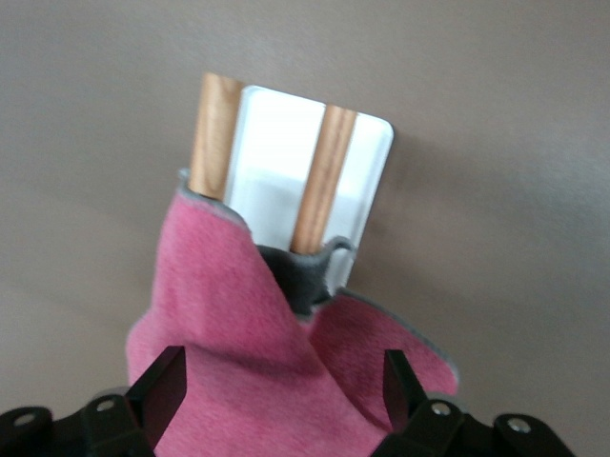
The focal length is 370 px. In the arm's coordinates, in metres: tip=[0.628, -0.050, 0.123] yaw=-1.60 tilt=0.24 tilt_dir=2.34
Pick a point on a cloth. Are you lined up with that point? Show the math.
Cloth: pixel (257, 333)
Where the gripper would land: (284, 372)
Error right in the image ≈ -0.008 m
Error up in the image ≈ 0.025 m
Image right, in the arm's axes = (cos(yaw), sin(yaw)) = (cos(-1.60), sin(-1.60)) = (-0.029, -1.000)
Image up, in the arm's axes = (-sin(yaw), cos(yaw)) = (1.000, -0.029)
Move = error right · image right + error up · image up = -0.008 · (-0.029, -1.000) + 0.025 · (1.000, -0.029) = (0.025, 0.007) m
Target = tip + move = (0.628, -0.050) + (0.025, 0.007) = (0.653, -0.043) m
Length of the move = √(0.025² + 0.007²) = 0.026 m
Lined up (within 0.02 m)? 0.026 ≥ 0.02, so no
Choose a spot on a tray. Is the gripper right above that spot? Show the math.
Tray: pixel (276, 153)
Where the gripper would land: (284, 372)
Error right in the image ≈ -0.032 m
Error up in the image ≈ 0.089 m
Image right, in the arm's axes = (cos(yaw), sin(yaw)) = (cos(-1.60), sin(-1.60)) = (-0.029, -1.000)
Image up, in the arm's axes = (-sin(yaw), cos(yaw)) = (1.000, -0.029)
Move = error right · image right + error up · image up = -0.032 · (-0.029, -1.000) + 0.089 · (1.000, -0.029) = (0.090, 0.029) m
Target = tip + move = (0.628, -0.050) + (0.090, 0.029) = (0.718, -0.021) m
Length of the move = √(0.090² + 0.029²) = 0.095 m
Lined up (within 0.02 m)? 0.095 ≥ 0.02, so no
